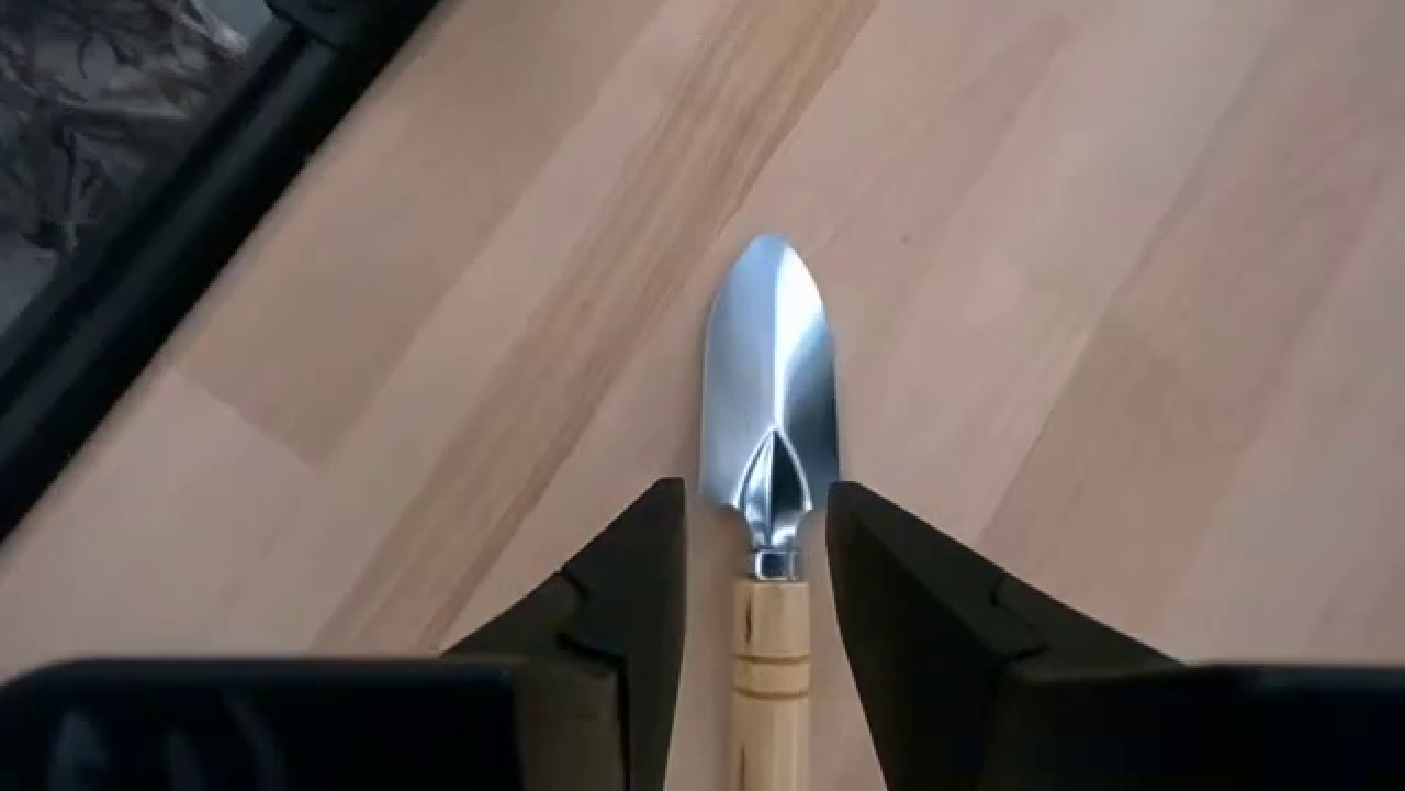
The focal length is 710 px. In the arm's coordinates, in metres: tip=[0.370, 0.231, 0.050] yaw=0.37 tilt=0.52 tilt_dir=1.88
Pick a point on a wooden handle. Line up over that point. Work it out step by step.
Wooden handle: at (771, 684)
Where the gripper would land: (740, 514)
Offset right in the image ≈ 0.007 m
Offset up in the image ≈ -0.036 m
Image right, in the arm's axes = (cos(yaw), sin(yaw)) = (cos(0.37), sin(0.37)) = (0.932, 0.362)
Image up, in the arm's axes = (-sin(yaw), cos(yaw)) = (-0.362, 0.932)
Move = offset right × image right + offset up × image up = 0.007 × (0.932, 0.362) + (-0.036) × (-0.362, 0.932) = (0.020, -0.031) m
New position = tip + move = (0.370, 0.231) + (0.020, -0.031) = (0.390, 0.200) m
Length of the move = √(0.020² + (-0.031)²) = 0.037 m
Already lined up (within 0.02 m)? 0.037 ≥ 0.02, so no
